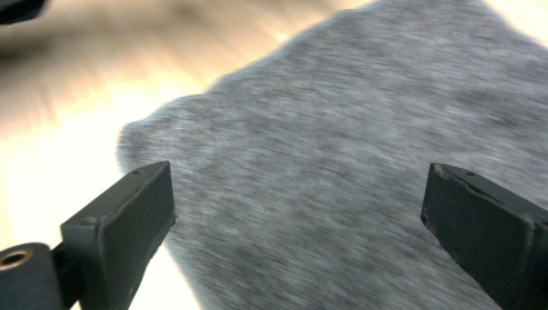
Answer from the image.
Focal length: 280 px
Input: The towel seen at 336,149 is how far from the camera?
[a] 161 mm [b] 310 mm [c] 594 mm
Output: a
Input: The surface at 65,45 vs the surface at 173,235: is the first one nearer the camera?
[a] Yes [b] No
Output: b
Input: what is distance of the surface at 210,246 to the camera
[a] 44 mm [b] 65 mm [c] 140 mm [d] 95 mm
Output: c
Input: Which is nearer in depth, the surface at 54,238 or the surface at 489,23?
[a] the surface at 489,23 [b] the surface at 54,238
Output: b
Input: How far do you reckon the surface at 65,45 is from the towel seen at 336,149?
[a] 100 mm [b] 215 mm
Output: b
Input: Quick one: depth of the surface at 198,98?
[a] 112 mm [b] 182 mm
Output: b
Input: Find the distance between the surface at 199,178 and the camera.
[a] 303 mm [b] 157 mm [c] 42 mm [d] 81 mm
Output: b
